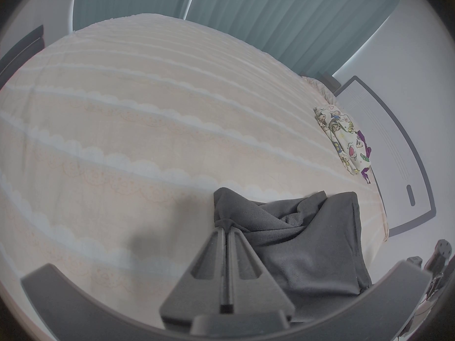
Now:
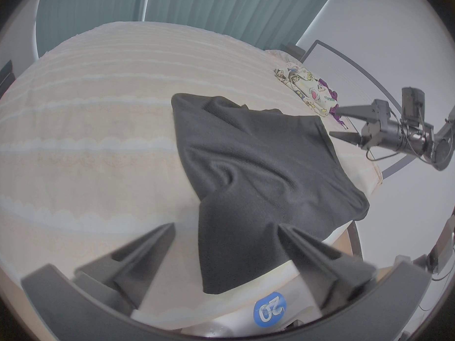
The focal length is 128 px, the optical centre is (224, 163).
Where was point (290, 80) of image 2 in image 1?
[330, 127]
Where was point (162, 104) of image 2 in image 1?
[195, 190]
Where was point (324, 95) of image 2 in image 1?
[360, 153]
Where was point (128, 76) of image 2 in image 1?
[150, 113]
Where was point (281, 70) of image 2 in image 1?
[324, 114]
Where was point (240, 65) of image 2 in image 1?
[285, 105]
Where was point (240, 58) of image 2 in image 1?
[284, 91]
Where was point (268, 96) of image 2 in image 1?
[312, 159]
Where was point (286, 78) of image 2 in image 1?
[326, 124]
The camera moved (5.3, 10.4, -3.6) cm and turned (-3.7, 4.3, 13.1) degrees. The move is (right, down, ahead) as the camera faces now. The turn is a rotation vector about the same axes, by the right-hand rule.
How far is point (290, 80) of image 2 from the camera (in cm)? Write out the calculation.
Match in image 1: (330, 127)
Lens distortion: too large to triangulate
Depth by eye ≈ 44.2 cm
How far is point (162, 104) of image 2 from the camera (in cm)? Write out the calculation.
Match in image 1: (195, 190)
Lens distortion: too large to triangulate
Depth by eye ≈ 15.2 cm
